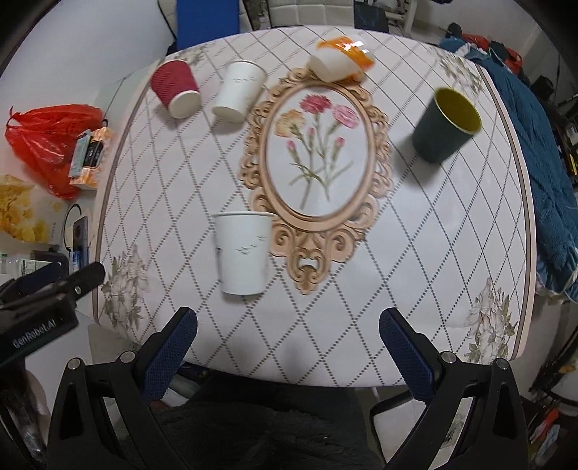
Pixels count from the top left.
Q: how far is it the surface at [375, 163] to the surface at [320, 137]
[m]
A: The direct distance between the surface at [375, 163] and the surface at [320, 137] works out to 0.086 metres.
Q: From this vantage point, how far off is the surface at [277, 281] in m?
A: Looking through the camera, the surface at [277, 281] is about 0.281 metres away.
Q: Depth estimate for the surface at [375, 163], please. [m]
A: From where the picture was taken, the surface at [375, 163] is about 0.277 metres away.
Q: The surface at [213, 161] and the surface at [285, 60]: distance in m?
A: distance from the surface at [213, 161] to the surface at [285, 60] is roughly 0.248 metres
